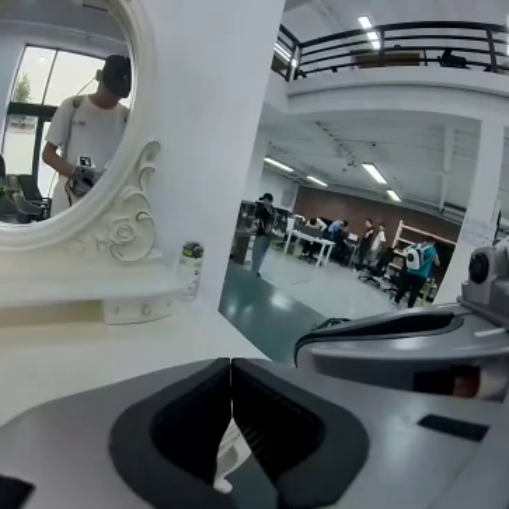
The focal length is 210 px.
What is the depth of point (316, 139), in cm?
335.7
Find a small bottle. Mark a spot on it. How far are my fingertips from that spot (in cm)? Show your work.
Where the fingertips would meet: at (241, 354), depth ≈ 11.0 cm
Small bottle: at (192, 251), depth ≈ 55.8 cm
Forward = object depth - fingertip depth = 55.8 - 11.0 = 44.8 cm
Right of the fingertips ≈ -10.0 cm
Down from the fingertips ≈ -6.9 cm
Total distance = √(forward² + right² + down²) = √(44.8² + (-10.0)² + (-6.9)²) = 46.4 cm
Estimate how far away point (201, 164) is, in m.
0.56
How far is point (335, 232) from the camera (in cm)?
479.0
